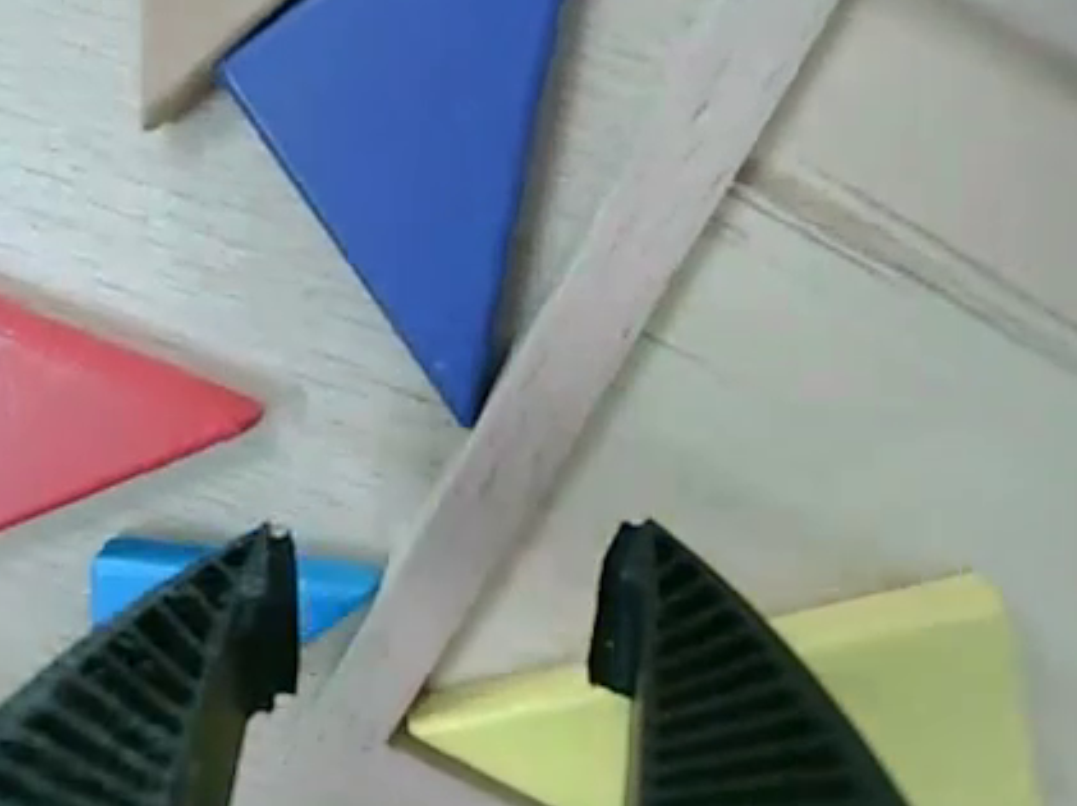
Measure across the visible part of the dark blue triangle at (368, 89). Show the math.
Real size: about 3.4 cm
Edges: (224, 63), (536, 121)
Size in pixels = sqrt((536 - 224)^2 + (121 - 63)^2) = 317 px
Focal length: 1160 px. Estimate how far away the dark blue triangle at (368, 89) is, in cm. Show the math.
Depth = focal length * real size / size in pixels = 1160 * 3.4 / 317 = 12.4 cm
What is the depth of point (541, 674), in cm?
14.5
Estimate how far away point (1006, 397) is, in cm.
13.1
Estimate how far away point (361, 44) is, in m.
0.12
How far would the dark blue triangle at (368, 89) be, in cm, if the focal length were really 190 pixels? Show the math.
Depth = focal length * real size / size in pixels = 190 * 3.4 / 317 = 2.0 cm
